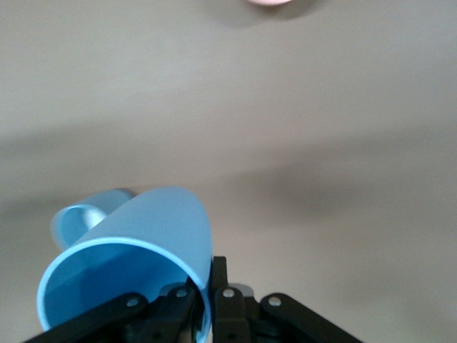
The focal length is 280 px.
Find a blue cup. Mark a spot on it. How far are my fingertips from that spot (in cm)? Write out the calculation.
Where the fingertips would meet: pixel (212, 273), depth ≈ 16.4 cm
Blue cup: pixel (153, 239), depth ≈ 13.2 cm
Ahead = object depth - fingertip depth = 13.2 - 16.4 = -3.2 cm
Right of the fingertips ≈ -2.6 cm
Down from the fingertips ≈ -2.8 cm
Distance = sqrt(ahead^2 + right^2 + down^2) = sqrt((-3.2)^2 + (-2.6)^2 + (-2.8)^2) = 5.0 cm
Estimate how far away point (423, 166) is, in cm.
41.6
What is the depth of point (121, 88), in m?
0.410
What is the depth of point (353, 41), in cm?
37.6
